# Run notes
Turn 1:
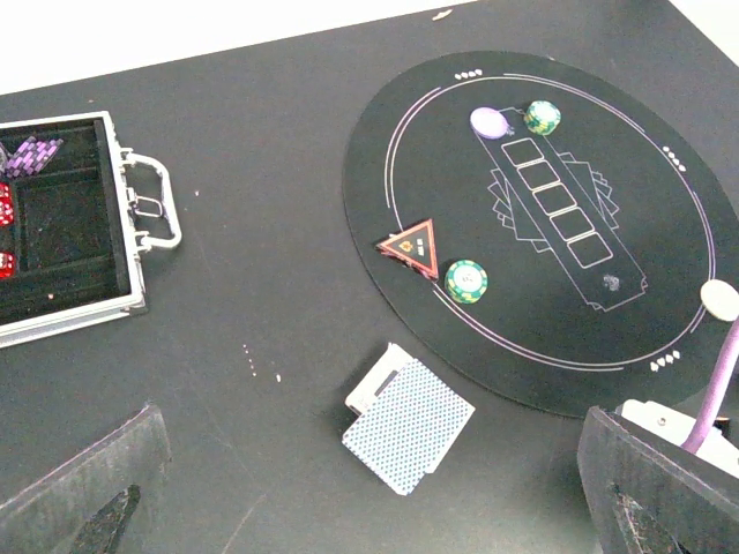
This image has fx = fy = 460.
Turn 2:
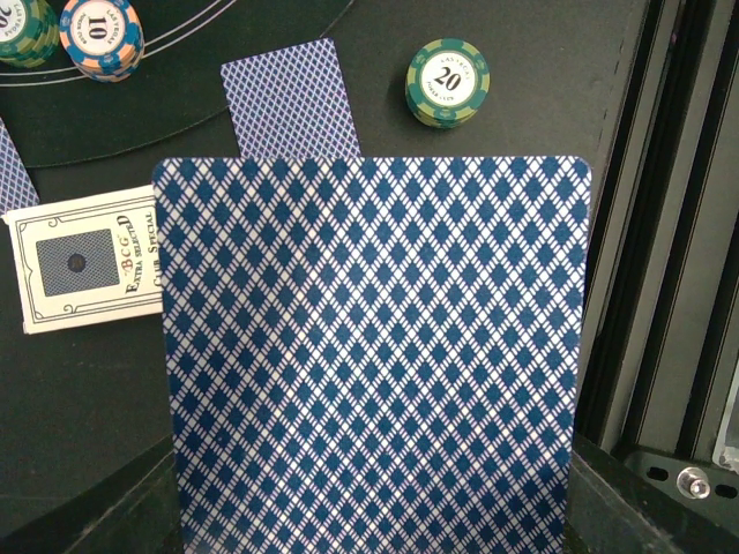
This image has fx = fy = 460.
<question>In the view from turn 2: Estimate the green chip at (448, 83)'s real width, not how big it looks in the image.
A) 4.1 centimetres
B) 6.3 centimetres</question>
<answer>A)</answer>
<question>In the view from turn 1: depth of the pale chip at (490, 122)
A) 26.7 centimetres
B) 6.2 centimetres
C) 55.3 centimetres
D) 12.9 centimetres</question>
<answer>C)</answer>
